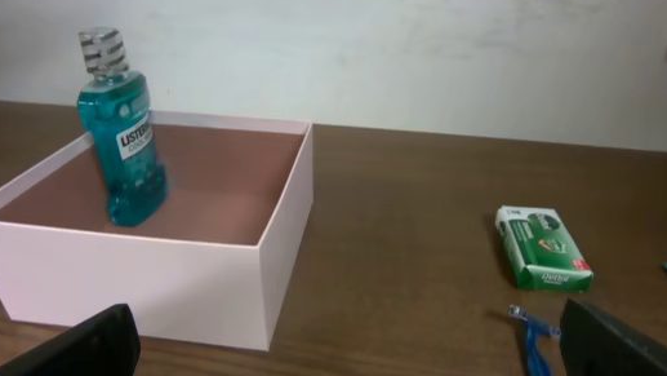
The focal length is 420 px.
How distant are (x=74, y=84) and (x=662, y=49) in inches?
33.38

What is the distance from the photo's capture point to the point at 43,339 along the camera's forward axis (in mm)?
296

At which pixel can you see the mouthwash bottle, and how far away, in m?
[124, 136], 0.354 m

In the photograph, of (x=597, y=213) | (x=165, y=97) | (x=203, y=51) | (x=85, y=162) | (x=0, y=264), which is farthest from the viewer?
(x=165, y=97)

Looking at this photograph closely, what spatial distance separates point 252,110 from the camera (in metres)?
0.645

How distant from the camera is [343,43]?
1.870 feet

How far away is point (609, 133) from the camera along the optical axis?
58.2 centimetres

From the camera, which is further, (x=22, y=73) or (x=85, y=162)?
(x=22, y=73)

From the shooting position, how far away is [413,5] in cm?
53.1

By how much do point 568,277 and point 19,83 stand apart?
819 mm

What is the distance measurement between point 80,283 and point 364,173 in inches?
12.59

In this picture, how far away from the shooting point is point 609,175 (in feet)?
1.708

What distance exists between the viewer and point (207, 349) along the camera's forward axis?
292mm

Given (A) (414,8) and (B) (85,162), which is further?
(A) (414,8)

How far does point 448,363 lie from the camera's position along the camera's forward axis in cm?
28.7

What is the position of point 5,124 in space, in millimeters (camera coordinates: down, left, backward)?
(-93, 480, -610)

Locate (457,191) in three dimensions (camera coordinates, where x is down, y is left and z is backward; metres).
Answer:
(0.004, -0.142, -0.478)

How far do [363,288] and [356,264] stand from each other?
0.100ft
